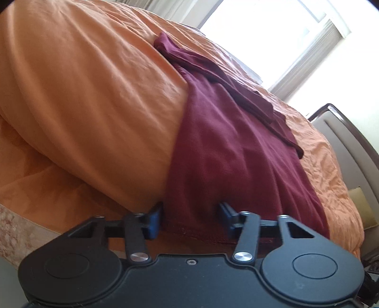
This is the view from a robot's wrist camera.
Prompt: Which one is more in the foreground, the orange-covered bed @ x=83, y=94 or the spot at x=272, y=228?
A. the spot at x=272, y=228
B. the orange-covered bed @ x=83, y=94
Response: A. the spot at x=272, y=228

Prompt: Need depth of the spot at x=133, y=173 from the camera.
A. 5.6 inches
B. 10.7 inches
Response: A. 5.6 inches

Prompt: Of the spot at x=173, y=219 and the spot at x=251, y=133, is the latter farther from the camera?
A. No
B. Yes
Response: B. Yes

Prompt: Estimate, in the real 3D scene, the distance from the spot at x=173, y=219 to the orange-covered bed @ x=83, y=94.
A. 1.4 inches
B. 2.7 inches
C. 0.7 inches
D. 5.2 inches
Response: D. 5.2 inches

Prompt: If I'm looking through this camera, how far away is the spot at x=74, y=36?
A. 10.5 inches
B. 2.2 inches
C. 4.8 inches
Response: C. 4.8 inches

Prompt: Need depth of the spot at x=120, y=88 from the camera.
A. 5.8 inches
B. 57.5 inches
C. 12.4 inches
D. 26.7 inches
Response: A. 5.8 inches

